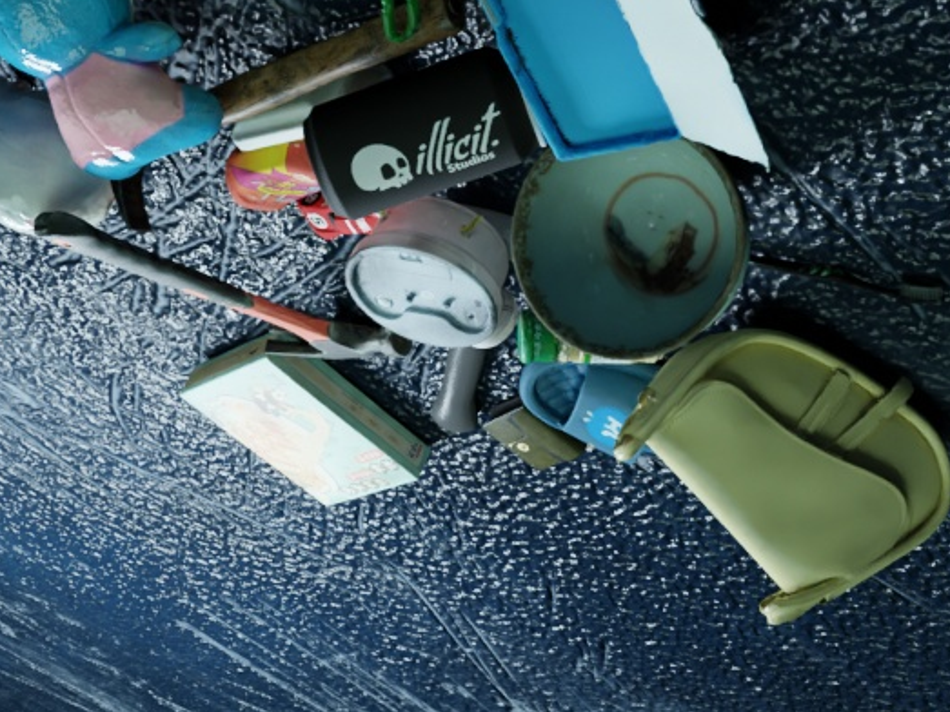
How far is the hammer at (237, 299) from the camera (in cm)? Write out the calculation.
Edges: (34, 225), (390, 356)
Actual size parallel to the image plane ≈ 30.0 cm
Size in the image = sqrt((390 - 34)^2 + (356 - 225)^2) = 379 px
Focal length ≈ 1670 px
Depth = focal length * actual size / size in the image = 1670 * 30.0 / 379 = 132.2 cm
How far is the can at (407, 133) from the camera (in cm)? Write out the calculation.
Edges: (313, 170), (523, 99)
Actual size parallel to the image plane ≈ 14.5 cm
Size in the image = sqrt((523 - 313)^2 + (170 - 99)^2) = 222 px
Depth = focal length * actual size / size in the image = 1670 * 14.5 / 222 = 109.1 cm
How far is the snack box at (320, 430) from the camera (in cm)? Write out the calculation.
Edges: (220, 355), (397, 486)
Actual size parallel to the image plane ≈ 20.5 cm
Size in the image = sqrt((397 - 220)^2 + (486 - 355)^2) = 220 px
Depth = focal length * actual size / size in the image = 1670 * 20.5 / 220 = 155.6 cm
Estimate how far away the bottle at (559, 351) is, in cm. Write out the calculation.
Edges: (519, 311), (655, 361)
Actual size parallel to the image plane ≈ 11.0 cm
Size in the image = sqrt((655 - 519)^2 + (361 - 311)^2) = 145 px
Depth = focal length * actual size / size in the image = 1670 * 11.0 / 145 = 126.7 cm
